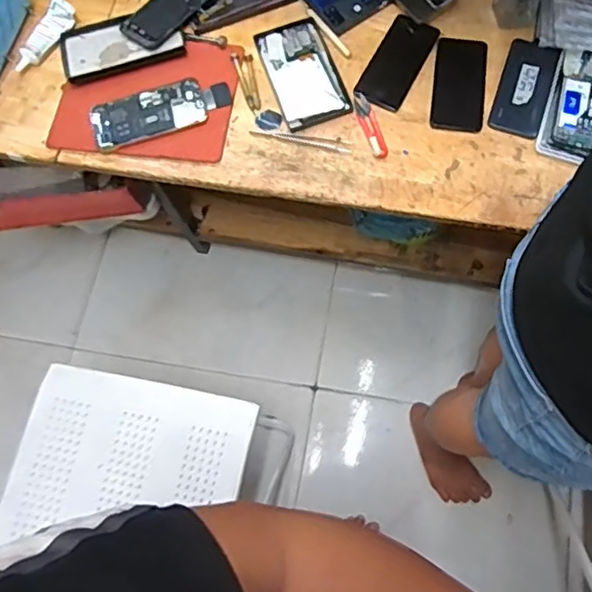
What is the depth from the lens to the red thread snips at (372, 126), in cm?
88.3
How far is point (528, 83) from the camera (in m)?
0.887
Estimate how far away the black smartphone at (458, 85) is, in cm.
90.3
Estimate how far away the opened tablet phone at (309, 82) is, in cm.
91.2
